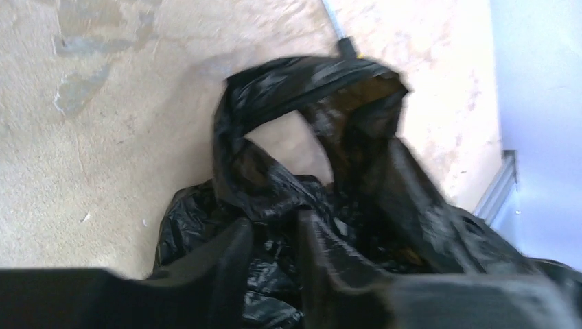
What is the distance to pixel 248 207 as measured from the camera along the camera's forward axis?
0.139 m

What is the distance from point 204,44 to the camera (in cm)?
18.3

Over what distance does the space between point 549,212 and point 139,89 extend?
2.511 ft

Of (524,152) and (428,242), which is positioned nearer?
(428,242)

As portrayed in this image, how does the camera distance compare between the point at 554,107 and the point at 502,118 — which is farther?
the point at 502,118

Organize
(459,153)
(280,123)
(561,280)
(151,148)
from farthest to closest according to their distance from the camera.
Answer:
1. (459,153)
2. (561,280)
3. (280,123)
4. (151,148)

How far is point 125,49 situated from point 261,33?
91 millimetres

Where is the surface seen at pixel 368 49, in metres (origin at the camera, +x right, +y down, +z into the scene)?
(0.071, -0.115, 0.286)

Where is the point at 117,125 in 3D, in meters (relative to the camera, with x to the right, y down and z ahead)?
(-0.095, -0.023, 0.157)

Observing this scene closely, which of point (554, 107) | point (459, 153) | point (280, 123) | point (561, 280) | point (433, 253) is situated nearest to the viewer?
point (433, 253)

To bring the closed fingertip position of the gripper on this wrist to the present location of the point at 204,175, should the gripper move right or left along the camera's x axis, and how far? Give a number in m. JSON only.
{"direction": "left", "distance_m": 0.051}

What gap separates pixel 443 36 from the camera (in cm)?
38.2

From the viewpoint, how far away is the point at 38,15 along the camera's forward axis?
5.26 inches

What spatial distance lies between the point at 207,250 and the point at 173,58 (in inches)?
4.99

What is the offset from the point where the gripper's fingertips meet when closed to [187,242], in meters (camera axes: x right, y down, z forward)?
(-0.049, 0.015, 0.007)

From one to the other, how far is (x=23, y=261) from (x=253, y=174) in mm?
115

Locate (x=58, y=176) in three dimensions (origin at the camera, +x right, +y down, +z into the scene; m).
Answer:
(-0.116, 0.005, 0.142)

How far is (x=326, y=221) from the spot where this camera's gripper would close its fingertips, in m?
0.029

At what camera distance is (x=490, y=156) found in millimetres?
531

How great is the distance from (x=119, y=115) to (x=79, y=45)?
0.037 metres

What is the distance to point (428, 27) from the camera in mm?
356

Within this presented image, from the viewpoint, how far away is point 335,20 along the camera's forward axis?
0.835ft

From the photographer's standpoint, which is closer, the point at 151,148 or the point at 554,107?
the point at 151,148

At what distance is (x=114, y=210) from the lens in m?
0.159

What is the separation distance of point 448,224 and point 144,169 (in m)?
0.164

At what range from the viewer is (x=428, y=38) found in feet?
1.176

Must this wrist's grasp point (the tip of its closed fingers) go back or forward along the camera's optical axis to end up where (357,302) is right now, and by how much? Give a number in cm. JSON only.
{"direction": "back", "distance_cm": 10.9}
